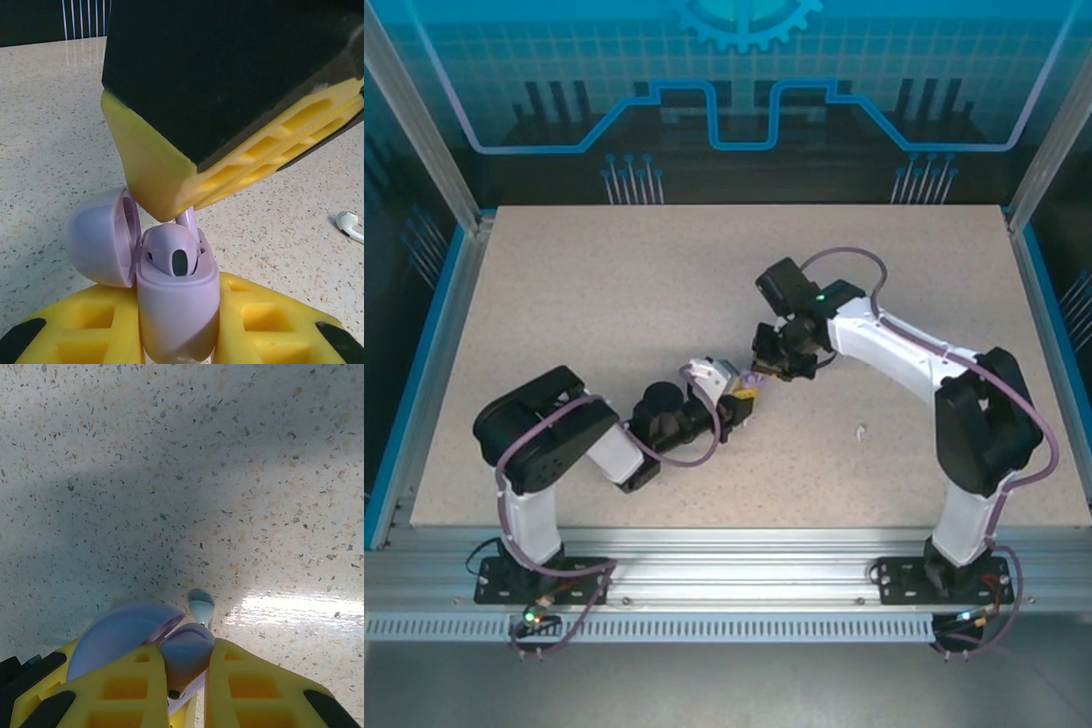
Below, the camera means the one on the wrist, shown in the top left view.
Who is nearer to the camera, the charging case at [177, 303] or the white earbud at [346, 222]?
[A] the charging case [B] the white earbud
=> A
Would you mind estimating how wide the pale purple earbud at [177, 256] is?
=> 14 millimetres
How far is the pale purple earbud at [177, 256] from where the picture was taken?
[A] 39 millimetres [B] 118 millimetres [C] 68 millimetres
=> C
